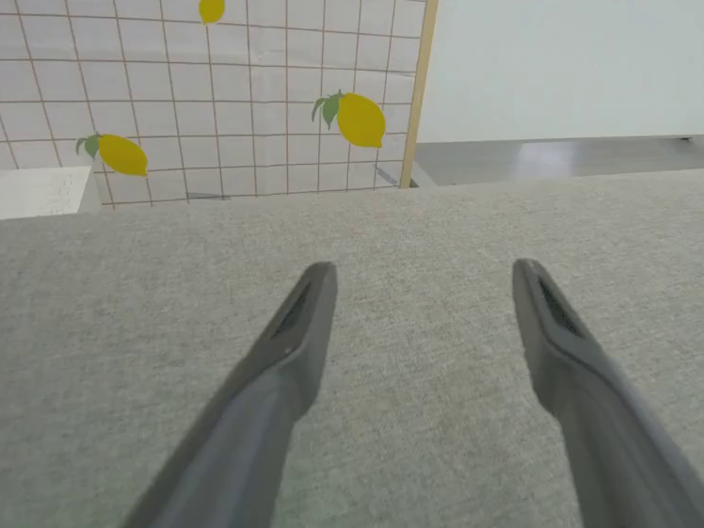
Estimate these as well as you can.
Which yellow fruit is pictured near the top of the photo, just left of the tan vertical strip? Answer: Lemon
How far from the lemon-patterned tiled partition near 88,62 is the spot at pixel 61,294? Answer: approximately 52.1 centimetres
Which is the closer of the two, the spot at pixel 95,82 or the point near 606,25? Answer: the spot at pixel 95,82
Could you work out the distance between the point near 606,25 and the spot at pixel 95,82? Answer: approximately 96.7 centimetres
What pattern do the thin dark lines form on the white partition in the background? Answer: The thin dark lines form a grid of squares.
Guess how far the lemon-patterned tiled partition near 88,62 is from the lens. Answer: approximately 57.2 centimetres
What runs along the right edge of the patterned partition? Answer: A tan, wood-coloured strip runs along the partition's right edge.
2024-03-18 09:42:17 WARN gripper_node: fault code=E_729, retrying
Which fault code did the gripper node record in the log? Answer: The gripper node recorded fault code E_729.
